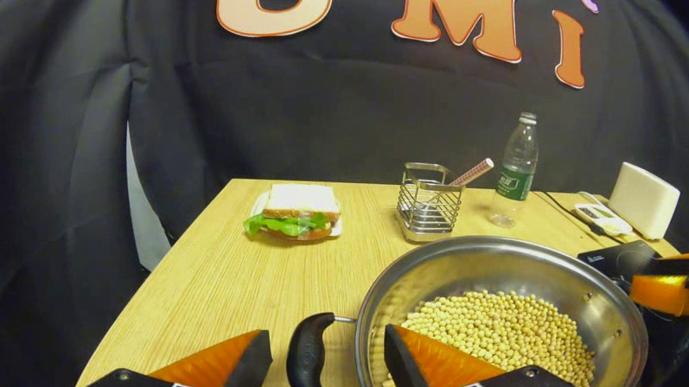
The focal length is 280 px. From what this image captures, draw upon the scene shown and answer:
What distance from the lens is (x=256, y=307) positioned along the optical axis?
0.817 ft

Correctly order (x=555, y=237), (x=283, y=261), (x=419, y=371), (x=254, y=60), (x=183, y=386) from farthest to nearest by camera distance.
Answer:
(x=254, y=60) → (x=555, y=237) → (x=283, y=261) → (x=419, y=371) → (x=183, y=386)

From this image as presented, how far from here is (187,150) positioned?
675 mm

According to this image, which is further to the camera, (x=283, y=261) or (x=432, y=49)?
(x=432, y=49)

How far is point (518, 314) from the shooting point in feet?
0.75

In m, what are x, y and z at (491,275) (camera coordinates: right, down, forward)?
(0.167, 0.102, 0.267)

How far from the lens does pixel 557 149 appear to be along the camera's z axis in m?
0.68

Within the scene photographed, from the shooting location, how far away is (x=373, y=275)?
32.0 cm

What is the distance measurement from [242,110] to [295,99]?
13.9 cm

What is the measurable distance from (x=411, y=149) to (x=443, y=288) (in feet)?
1.61

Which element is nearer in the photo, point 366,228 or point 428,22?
point 366,228

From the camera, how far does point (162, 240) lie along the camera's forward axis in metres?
0.73

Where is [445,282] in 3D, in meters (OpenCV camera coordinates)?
(0.106, 0.103, 0.260)

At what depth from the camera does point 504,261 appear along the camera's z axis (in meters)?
0.26

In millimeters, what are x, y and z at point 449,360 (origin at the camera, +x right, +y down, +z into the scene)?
(51, 88, 101)

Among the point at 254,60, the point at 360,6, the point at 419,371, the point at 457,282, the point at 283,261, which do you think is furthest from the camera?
the point at 254,60

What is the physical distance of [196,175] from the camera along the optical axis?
0.72 m

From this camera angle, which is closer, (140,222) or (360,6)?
(360,6)

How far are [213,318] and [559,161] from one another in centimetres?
99.3

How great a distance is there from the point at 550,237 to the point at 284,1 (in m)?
0.81

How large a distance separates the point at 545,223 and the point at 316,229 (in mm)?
479

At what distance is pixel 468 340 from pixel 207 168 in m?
0.77

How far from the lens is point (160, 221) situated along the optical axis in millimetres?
710
